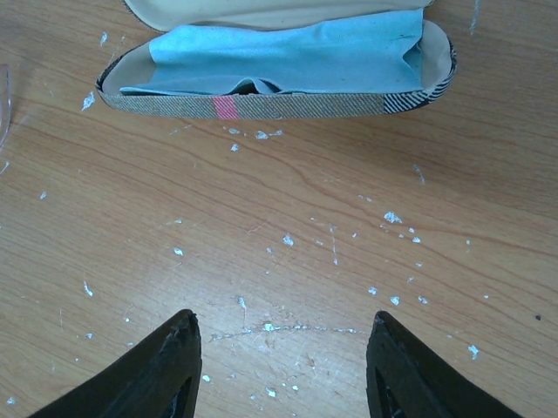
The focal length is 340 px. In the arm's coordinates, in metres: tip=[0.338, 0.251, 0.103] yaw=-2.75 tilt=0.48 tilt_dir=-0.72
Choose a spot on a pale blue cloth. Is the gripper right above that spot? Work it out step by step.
Pale blue cloth: at (363, 54)
Spot straight below the gripper: (323, 257)
Gap right in the image: about 0.021 m
Gap up in the image: about 0.100 m
Image right, in the arm's axes = (cos(yaw), sin(yaw)) = (cos(-2.75), sin(-2.75)) = (-0.924, -0.382)
Image up, in the arm's axes = (-sin(yaw), cos(yaw)) = (0.382, -0.924)
Move = gap right * image right + gap up * image up = 0.021 * (-0.924, -0.382) + 0.100 * (0.382, -0.924) = (0.019, -0.100) m
Goal = tip + move = (0.338, 0.251) + (0.019, -0.100) = (0.357, 0.151) m
Length of the move = sqrt(0.019^2 + (-0.100)^2) = 0.102 m
Lined up (within 0.02 m)? 0.102 >= 0.02, so no
